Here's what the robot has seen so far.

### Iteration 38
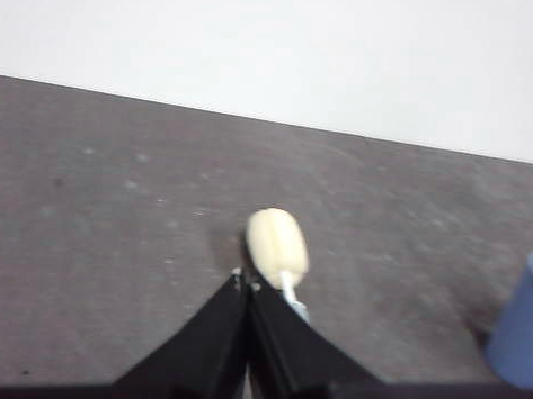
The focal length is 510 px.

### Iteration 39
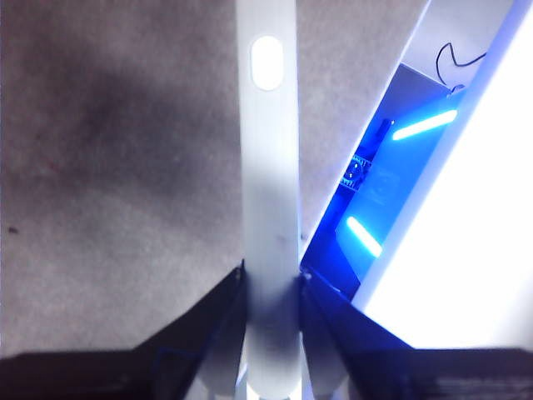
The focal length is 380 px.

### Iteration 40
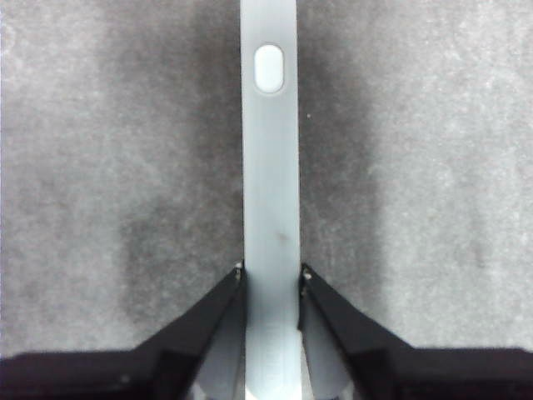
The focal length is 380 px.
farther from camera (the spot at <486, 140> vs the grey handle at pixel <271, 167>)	The spot at <486, 140>.
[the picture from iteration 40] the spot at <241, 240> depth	5.4 in.
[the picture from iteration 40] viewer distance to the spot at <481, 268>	5.9 in.
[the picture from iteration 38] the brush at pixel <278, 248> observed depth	19.0 in.
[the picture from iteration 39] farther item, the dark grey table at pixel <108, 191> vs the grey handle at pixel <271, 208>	The dark grey table.
